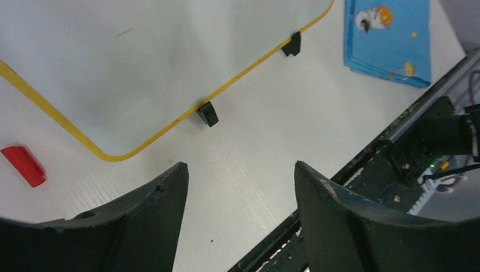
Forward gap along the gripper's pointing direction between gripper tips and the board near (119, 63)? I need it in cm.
7.1

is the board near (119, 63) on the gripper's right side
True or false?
false

